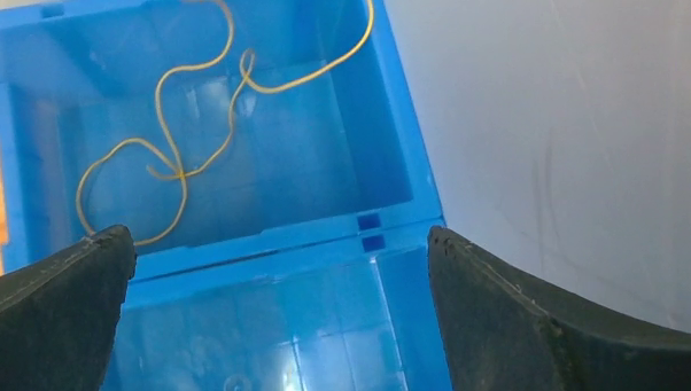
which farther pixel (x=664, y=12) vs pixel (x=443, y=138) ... pixel (x=443, y=138)
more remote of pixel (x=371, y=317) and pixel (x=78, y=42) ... pixel (x=371, y=317)
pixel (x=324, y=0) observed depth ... 28.9 centimeters
